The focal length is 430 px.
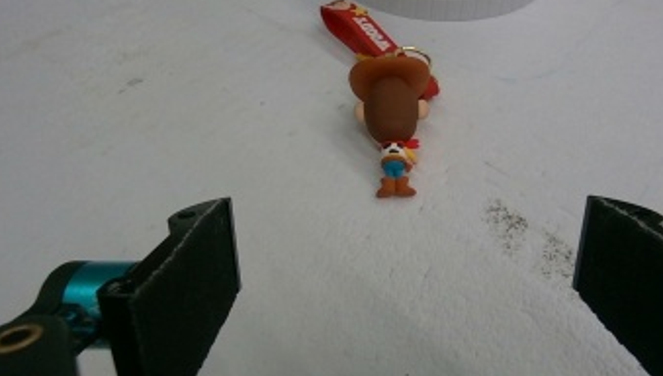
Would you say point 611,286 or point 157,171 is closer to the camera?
point 611,286

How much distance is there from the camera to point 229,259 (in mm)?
99

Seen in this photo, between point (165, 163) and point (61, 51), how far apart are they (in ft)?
0.475

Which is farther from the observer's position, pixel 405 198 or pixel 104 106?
pixel 104 106

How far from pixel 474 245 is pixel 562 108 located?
0.107 metres

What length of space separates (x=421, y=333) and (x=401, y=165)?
0.245 ft

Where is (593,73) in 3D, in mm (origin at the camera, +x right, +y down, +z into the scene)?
(154, -67, 241)

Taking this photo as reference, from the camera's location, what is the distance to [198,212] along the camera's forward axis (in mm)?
91

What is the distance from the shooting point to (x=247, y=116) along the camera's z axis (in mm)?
233

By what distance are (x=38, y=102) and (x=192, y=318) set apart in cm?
23.4

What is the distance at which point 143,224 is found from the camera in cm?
18.9

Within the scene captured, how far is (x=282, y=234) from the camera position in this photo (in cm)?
18.1

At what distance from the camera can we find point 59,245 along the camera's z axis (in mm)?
185

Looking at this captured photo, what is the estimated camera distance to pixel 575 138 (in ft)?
0.676

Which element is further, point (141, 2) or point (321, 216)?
point (141, 2)

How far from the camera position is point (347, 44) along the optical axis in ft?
0.894

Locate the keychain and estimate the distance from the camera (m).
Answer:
(392, 116), 0.193 m

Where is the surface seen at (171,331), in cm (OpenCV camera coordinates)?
(-2.7, 2.4, 7.3)
